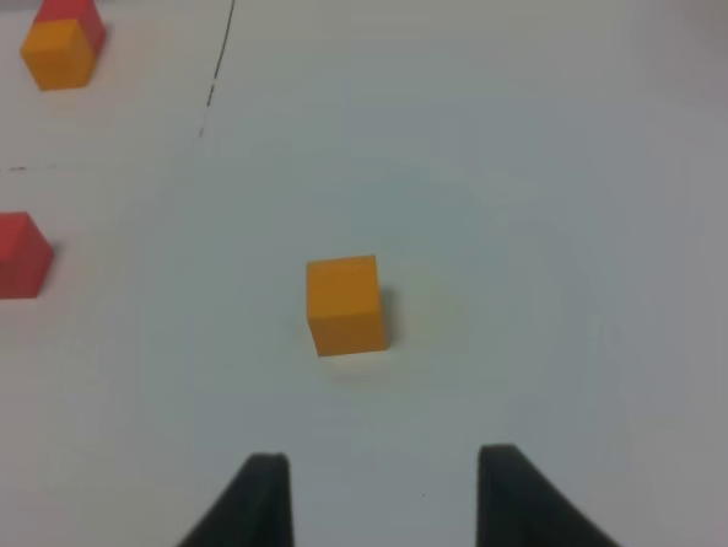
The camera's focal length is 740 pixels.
Question: Would tapping the red block at 5,255 from the right move it closer to the middle of the image?
Answer: no

Question: If a vertical line swept across the image from left to right, which would it hit last: the red block at 5,255 or the orange block at 344,298?
Answer: the orange block

